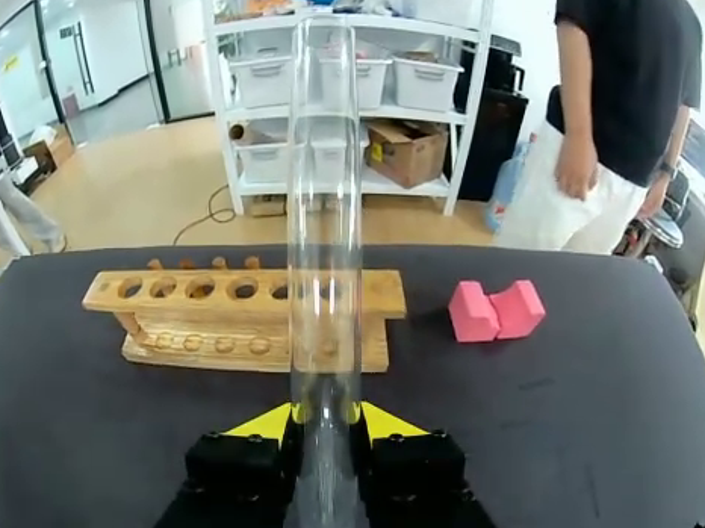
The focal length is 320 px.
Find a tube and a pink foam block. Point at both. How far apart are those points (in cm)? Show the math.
Tube: at (322, 120), depth: about 9.0 cm
Pink foam block: at (518, 304), depth: about 26.4 cm
Offset in the image plane: about 18.6 cm
Depth offset = 26.4 - 9.0 = 17.4 cm
Straight-line distance = sqrt(offset in the image plane^2 + depth offset^2) = sqrt(18.6^2 + 17.4^2) = 25.5 cm
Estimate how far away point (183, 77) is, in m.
2.534
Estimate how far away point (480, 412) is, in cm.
23.2
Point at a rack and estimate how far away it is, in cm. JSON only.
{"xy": [226, 100], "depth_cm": 120.4}
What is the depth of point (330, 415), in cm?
9.1
